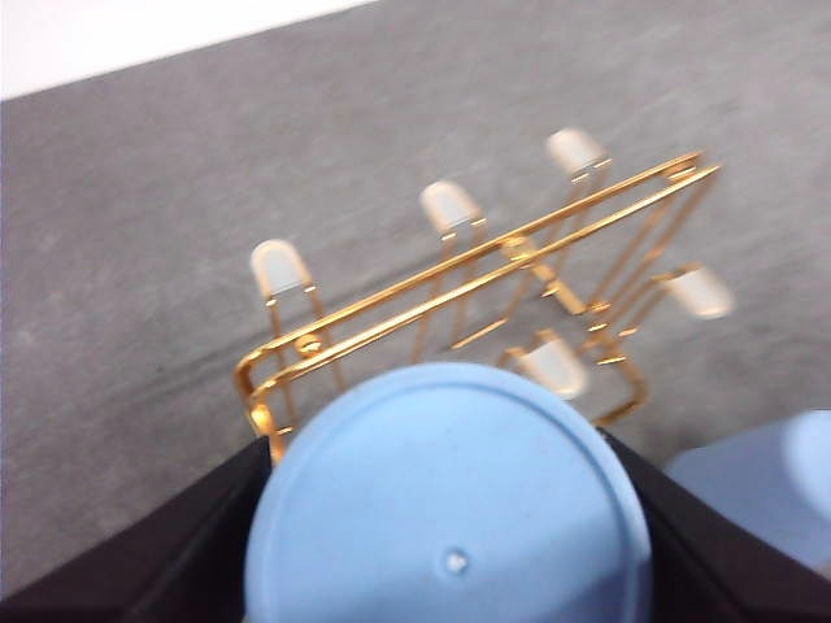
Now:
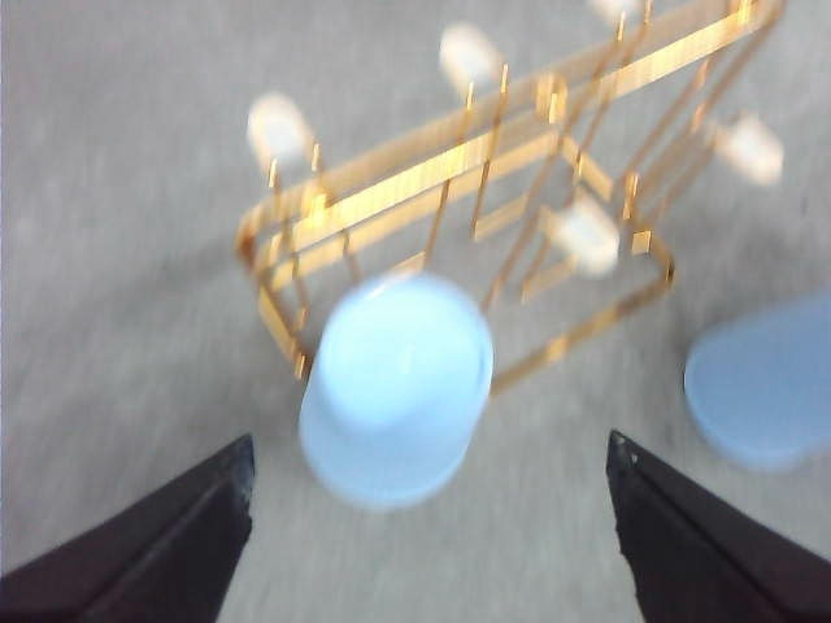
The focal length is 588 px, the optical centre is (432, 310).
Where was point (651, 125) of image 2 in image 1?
[616, 253]
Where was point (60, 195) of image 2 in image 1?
[62, 306]
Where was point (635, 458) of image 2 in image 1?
on the gripper
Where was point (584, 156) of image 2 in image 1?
[556, 279]
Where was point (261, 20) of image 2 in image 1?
[264, 150]
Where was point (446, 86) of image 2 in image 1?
[430, 213]
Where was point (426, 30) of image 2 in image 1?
[414, 163]
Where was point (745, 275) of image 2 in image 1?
[708, 395]
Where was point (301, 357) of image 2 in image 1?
hidden
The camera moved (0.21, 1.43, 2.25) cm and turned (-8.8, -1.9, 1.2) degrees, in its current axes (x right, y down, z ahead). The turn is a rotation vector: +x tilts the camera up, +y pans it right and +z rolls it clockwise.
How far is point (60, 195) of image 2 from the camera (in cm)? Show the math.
Same point in image 1: (62, 306)
Lens distortion: small
Corrected for the turn = (62, 306) rotated by (8.8, 1.9, -1.2) degrees = (84, 223)
Parallax in y = 223 - 195 = 28 px
Pixels from centre = 223 - 310 = -87 px
Depth = (focal length * move down - pixels from centre * move ahead) / parallax = (588 * 1.43 - (-87) * 2.25) / 28 = (840.84 - (-195.75)) / 28 = 1036.59 / 28 = 37.0 cm
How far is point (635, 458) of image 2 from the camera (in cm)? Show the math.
Same point in image 1: it moves with the camera, so can't triangulate
Estimated depth ~ 11.1 cm
